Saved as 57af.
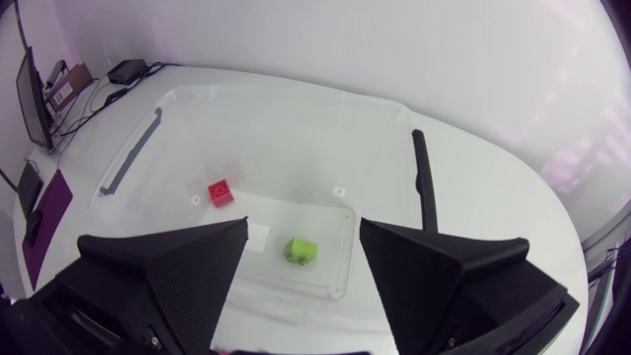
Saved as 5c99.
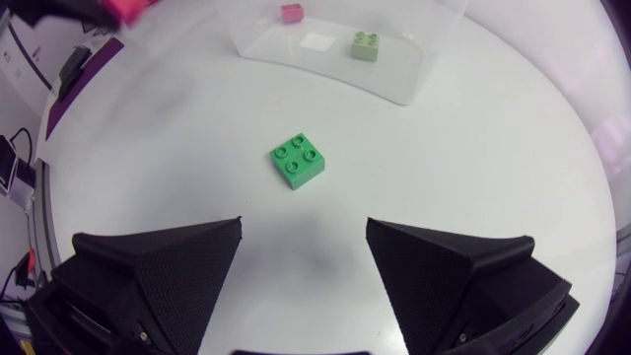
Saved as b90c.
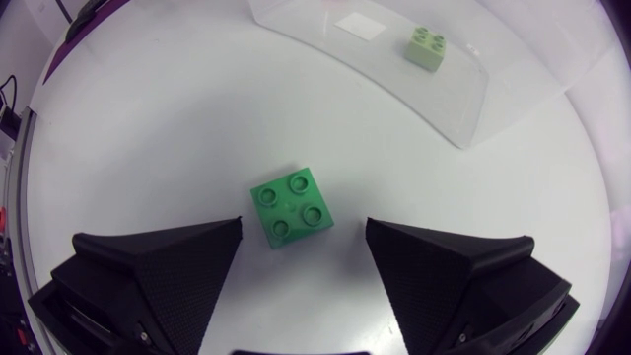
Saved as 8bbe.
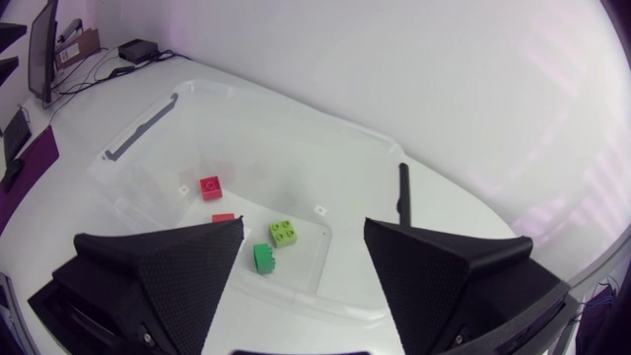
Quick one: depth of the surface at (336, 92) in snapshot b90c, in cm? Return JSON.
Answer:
{"result_cm": 15.2}
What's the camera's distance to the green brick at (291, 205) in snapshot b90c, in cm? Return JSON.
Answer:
{"result_cm": 10.4}
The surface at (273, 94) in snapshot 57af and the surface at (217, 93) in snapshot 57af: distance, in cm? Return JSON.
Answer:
{"result_cm": 6.6}
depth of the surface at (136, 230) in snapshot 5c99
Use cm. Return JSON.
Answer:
{"result_cm": 16.8}
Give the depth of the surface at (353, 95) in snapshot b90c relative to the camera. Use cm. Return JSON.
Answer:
{"result_cm": 15.2}
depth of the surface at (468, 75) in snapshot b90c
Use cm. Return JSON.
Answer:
{"result_cm": 16.7}
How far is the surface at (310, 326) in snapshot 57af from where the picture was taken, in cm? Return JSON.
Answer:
{"result_cm": 22.5}
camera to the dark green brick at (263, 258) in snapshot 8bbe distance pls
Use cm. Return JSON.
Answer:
{"result_cm": 25.9}
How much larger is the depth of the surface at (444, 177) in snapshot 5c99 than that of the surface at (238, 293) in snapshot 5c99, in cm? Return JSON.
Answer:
{"result_cm": 3.1}
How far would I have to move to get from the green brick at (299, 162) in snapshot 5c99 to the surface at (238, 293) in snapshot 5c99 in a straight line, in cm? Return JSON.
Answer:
{"result_cm": 11.2}
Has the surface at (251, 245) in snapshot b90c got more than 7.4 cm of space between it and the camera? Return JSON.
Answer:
{"result": true}
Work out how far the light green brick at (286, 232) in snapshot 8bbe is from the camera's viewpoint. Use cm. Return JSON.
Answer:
{"result_cm": 30.9}
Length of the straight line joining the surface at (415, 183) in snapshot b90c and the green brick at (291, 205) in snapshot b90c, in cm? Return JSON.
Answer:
{"result_cm": 7.9}
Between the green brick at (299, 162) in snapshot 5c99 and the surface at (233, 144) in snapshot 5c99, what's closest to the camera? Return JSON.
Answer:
{"result": "green brick at (299, 162) in snapshot 5c99"}
